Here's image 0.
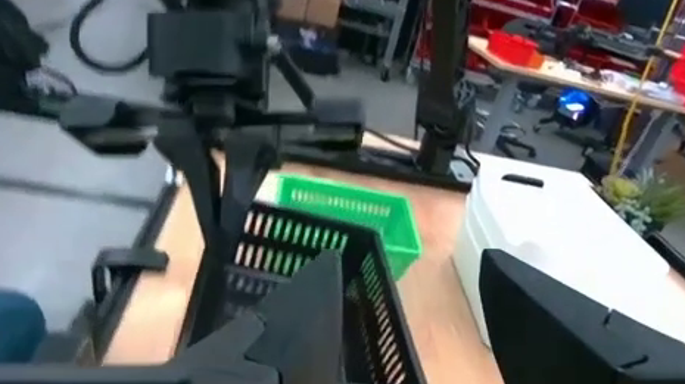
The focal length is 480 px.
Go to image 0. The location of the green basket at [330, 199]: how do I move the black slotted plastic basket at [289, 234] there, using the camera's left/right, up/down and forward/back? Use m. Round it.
0.03 meters to the right; 0.03 meters up; 0.13 meters forward
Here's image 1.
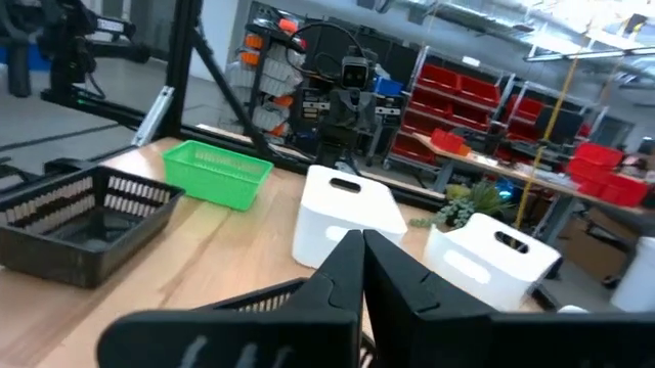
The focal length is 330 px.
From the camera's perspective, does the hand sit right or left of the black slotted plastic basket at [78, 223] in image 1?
Right
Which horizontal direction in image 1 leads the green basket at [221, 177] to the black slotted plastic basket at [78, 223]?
Left
